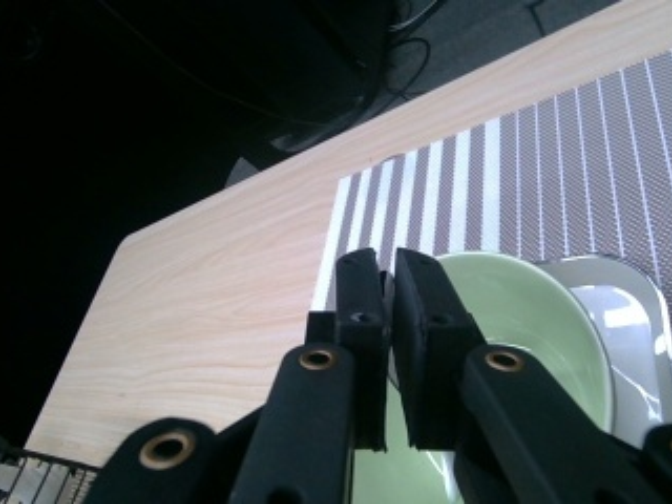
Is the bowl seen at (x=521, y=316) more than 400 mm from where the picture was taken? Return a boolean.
False
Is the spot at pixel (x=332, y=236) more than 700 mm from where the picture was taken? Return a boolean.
False
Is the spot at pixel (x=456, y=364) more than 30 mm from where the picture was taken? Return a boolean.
True
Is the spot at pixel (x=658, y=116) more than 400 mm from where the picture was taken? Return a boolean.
False
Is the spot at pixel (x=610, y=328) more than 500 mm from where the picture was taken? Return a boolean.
False
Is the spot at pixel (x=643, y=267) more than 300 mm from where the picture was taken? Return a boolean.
False
